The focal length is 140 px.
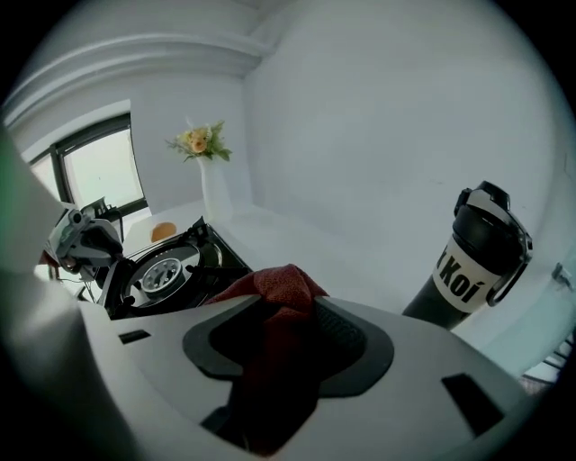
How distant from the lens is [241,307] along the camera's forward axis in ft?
0.265

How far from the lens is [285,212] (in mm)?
1182

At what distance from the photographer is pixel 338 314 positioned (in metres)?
0.072

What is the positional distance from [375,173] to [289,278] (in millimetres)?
710

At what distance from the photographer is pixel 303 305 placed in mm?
95

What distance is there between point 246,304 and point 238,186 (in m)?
1.459

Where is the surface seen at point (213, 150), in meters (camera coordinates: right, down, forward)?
(-0.214, -0.229, 0.335)

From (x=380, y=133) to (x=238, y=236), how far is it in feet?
2.442

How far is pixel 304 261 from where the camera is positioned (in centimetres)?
29.8

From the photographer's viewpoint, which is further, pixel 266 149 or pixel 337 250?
pixel 266 149

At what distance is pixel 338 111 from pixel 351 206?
53.6 centimetres

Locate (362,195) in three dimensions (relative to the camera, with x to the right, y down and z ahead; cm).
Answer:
(40.5, -18.0, 66.3)

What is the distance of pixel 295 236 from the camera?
1.276ft

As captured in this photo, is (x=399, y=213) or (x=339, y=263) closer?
(x=339, y=263)

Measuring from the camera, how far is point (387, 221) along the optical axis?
605mm

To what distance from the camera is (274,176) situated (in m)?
1.125

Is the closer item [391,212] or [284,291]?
[284,291]

